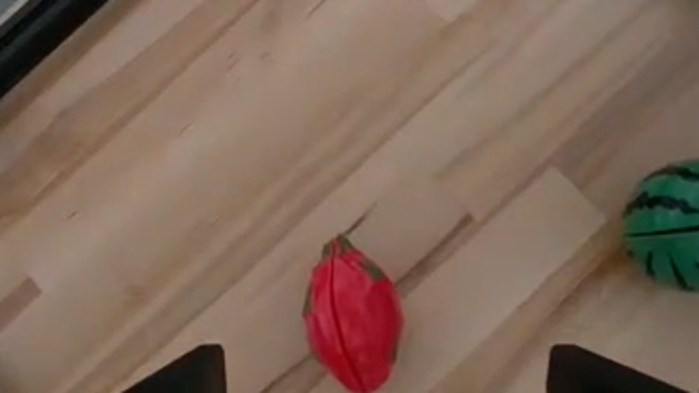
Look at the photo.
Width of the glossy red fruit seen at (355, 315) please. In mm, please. 58 mm
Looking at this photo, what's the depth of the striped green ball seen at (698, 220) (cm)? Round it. 27 cm
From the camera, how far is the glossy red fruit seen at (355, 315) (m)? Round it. 0.29 m
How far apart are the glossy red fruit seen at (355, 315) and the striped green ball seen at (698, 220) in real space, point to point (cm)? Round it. 16 cm
